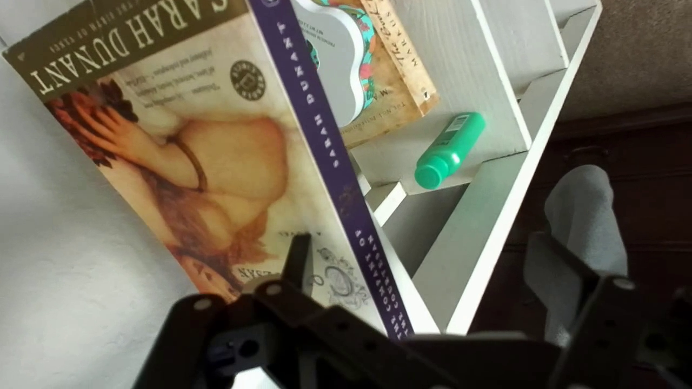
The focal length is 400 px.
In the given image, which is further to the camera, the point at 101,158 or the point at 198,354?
the point at 101,158

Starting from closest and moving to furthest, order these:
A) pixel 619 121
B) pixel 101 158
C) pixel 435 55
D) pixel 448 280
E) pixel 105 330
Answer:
pixel 101 158, pixel 448 280, pixel 105 330, pixel 435 55, pixel 619 121

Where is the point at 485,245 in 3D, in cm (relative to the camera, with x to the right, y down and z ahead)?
(8.9, 3.1, 26.0)

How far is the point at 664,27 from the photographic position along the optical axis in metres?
0.683

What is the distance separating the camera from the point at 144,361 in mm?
306

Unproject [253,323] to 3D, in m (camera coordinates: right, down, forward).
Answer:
(-0.027, 0.035, 0.110)

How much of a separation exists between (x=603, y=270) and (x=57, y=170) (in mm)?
465

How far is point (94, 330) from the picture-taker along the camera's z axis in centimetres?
28.4

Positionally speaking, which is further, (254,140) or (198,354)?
(254,140)

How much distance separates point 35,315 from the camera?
0.260 m

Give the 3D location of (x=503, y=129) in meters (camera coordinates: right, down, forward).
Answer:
(0.132, -0.059, 0.341)

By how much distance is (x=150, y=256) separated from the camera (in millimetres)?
315

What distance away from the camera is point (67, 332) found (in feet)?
0.893

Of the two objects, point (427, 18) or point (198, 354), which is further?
point (427, 18)

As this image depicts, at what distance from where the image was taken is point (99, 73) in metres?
0.158

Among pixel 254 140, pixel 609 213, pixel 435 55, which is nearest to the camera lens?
pixel 254 140

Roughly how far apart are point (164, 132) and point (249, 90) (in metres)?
0.055

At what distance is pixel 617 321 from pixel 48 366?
323 millimetres

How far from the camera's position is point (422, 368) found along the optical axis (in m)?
0.075

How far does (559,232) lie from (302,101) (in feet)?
1.454

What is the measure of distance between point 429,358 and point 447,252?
192 millimetres

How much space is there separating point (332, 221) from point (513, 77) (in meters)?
0.453

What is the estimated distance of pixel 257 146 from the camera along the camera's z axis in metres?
0.142
